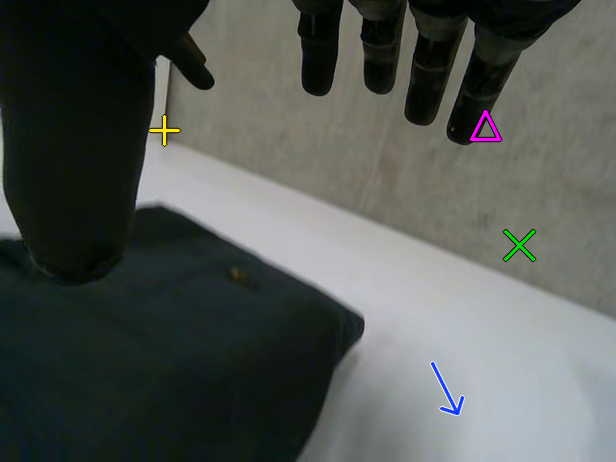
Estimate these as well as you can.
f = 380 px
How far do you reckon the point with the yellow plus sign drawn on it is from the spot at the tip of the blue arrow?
Around 92.6cm.
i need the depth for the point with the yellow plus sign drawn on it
Around 97.4cm.
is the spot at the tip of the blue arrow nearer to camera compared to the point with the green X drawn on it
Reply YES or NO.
YES.
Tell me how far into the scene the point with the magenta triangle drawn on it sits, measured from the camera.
Around 58.9cm.
